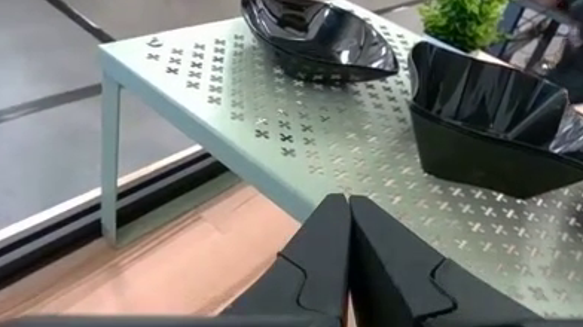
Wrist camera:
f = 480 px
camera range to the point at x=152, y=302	31.9 cm
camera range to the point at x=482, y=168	21.1 cm
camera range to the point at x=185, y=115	22.7 cm
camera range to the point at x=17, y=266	30.8 cm
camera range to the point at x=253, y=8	28.0 cm
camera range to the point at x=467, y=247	19.1 cm
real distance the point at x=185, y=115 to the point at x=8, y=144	169.5 cm
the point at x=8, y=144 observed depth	165.8 cm
